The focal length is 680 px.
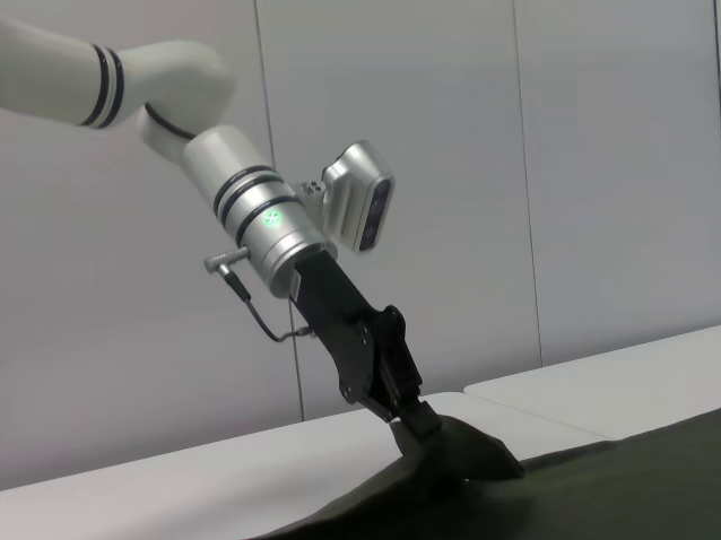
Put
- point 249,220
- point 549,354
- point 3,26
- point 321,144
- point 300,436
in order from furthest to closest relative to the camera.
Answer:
1. point 549,354
2. point 321,144
3. point 300,436
4. point 249,220
5. point 3,26

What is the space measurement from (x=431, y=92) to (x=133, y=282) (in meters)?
0.480

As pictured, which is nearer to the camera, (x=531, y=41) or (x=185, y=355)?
(x=185, y=355)

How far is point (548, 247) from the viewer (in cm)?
105.5

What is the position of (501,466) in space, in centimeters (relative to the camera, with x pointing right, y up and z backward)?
(11.8, -16.5, -57.7)

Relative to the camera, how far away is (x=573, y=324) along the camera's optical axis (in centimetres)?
107.6

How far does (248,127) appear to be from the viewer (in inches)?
34.43

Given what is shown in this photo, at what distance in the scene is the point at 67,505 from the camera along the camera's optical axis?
25.37 inches

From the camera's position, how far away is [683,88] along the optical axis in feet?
3.726

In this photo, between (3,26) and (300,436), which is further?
(300,436)

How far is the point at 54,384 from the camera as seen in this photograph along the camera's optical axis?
0.797 metres

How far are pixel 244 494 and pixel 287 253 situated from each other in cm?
25.6

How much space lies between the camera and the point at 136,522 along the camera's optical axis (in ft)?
1.935

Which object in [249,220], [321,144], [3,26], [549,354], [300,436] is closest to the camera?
[3,26]

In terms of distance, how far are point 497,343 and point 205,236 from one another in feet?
1.508

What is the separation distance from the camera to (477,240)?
1.006 meters

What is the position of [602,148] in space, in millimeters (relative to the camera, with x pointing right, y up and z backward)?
(383, 192, -1085)

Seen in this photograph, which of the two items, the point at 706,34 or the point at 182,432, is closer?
the point at 182,432

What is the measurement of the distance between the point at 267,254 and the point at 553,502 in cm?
29.4

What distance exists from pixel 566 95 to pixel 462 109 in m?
0.185

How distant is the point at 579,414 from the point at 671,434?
11.6 centimetres

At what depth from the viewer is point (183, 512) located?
1.968 ft

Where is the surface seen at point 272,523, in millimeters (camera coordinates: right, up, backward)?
(-71, -205, -557)
